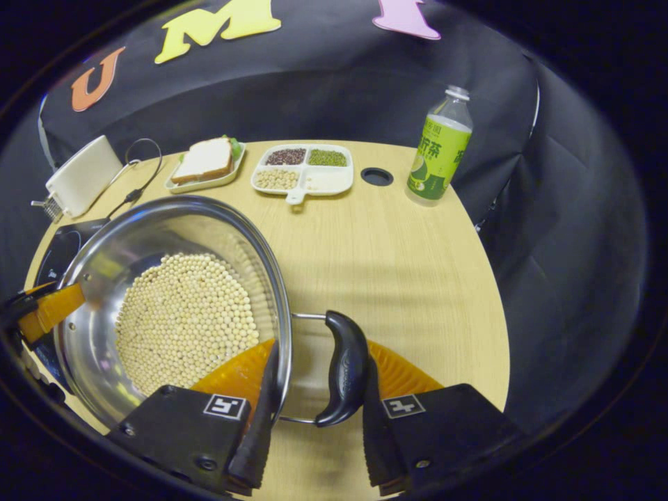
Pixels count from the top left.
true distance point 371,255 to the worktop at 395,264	0.031 meters
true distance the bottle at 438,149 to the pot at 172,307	0.370 meters
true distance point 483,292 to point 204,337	0.318 meters
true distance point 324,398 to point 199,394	0.143 meters
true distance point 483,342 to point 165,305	0.355 meters
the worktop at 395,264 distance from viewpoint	0.256 meters
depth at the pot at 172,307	0.178 meters
